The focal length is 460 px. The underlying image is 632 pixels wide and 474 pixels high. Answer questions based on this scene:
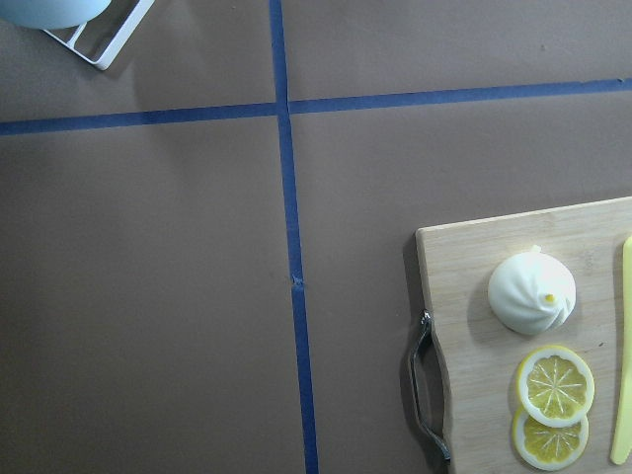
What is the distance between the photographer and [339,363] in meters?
0.36

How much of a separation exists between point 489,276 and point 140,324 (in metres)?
0.27

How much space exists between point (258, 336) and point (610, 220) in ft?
0.94

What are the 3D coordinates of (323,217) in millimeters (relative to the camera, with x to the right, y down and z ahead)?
(5, -17, 356)

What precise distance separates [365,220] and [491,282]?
0.337 ft

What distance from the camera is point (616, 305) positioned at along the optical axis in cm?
35.2

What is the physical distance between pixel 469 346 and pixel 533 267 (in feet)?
0.25

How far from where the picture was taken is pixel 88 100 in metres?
0.35

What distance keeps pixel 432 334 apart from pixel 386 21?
24.5cm

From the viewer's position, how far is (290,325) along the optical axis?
1.168ft

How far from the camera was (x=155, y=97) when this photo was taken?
350 mm

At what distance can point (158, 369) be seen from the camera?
13.89 inches

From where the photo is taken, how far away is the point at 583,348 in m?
0.35

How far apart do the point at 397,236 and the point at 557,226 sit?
0.12 m

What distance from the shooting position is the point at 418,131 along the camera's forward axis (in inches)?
14.03

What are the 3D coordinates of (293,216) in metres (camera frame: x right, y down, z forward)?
(-0.017, -0.018, 0.355)

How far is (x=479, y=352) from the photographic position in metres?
0.35

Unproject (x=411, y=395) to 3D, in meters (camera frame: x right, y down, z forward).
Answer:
(0.074, 0.122, 0.359)
